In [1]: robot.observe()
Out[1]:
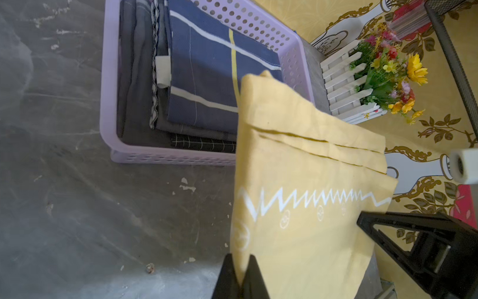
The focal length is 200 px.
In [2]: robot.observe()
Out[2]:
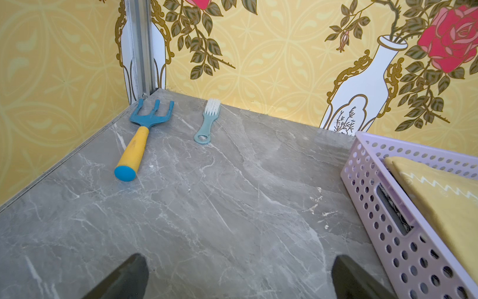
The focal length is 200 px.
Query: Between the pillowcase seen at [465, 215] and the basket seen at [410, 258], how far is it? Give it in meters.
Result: Measured in 3D, the distance from the basket seen at [410, 258] to the pillowcase seen at [465, 215] is 0.113 m.
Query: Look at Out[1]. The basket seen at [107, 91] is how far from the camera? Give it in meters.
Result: The camera sees the basket seen at [107, 91] at a depth of 0.163 m.
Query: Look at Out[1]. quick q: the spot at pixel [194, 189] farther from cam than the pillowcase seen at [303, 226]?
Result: yes
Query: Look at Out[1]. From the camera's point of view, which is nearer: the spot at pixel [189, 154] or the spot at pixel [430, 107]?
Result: Of the two, the spot at pixel [189, 154] and the spot at pixel [430, 107], the one nearest the camera is the spot at pixel [189, 154].
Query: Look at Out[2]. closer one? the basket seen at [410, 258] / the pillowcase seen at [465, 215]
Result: Measured from the camera, the closer of the basket seen at [410, 258] and the pillowcase seen at [465, 215] is the basket.
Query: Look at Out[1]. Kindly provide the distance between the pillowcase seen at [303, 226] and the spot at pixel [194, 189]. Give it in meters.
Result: The vector from the pillowcase seen at [303, 226] to the spot at pixel [194, 189] has a length of 0.173 m.
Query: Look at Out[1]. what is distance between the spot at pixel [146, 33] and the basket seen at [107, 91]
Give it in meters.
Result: From the spot at pixel [146, 33] to the basket seen at [107, 91] it is 0.135 m.
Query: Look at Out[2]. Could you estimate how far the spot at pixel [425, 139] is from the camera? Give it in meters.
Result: The distance between the lens and the spot at pixel [425, 139] is 0.531 m.
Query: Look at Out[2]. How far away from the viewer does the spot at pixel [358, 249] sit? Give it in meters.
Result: The depth of the spot at pixel [358, 249] is 0.248 m.
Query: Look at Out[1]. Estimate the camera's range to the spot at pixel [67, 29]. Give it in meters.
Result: Looking through the camera, the spot at pixel [67, 29] is about 0.228 m away.
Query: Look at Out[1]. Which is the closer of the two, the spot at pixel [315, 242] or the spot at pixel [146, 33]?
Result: Of the spot at pixel [315, 242] and the spot at pixel [146, 33], the shallower in depth is the spot at pixel [315, 242].
